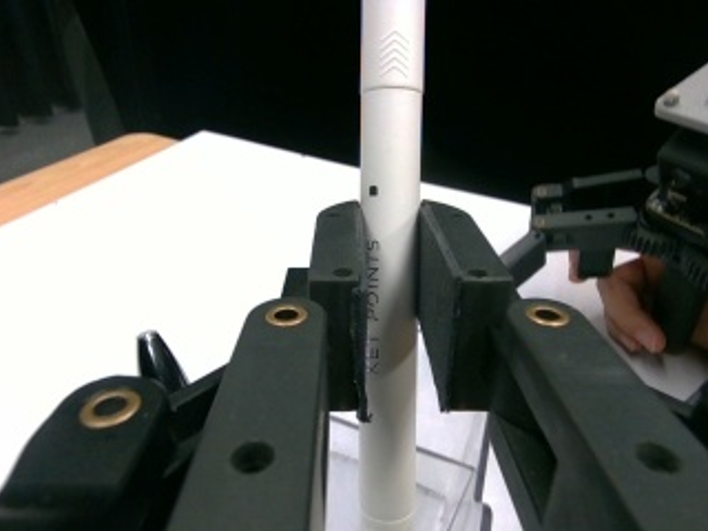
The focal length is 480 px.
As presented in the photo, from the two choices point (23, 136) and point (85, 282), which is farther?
point (23, 136)

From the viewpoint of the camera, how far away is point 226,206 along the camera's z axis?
401 millimetres

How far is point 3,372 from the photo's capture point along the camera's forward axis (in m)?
0.24

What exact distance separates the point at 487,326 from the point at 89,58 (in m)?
1.45

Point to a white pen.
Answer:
(390,222)

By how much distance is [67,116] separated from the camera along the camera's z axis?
228.4 cm

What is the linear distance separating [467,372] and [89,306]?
27.5 cm

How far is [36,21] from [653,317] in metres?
2.53

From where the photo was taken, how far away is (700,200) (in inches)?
8.30

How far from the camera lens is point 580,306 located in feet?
1.08

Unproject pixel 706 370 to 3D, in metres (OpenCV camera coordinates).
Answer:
(0.201, 0.060, 0.270)

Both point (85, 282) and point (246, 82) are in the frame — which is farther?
point (246, 82)

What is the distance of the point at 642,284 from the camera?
0.908 feet

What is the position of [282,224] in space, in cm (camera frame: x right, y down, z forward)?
(-5.7, -3.3, 38.5)

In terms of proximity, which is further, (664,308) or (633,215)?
(664,308)

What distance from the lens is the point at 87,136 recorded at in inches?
81.84

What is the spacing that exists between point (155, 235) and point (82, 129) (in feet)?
7.11

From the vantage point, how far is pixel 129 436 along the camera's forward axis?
55 mm
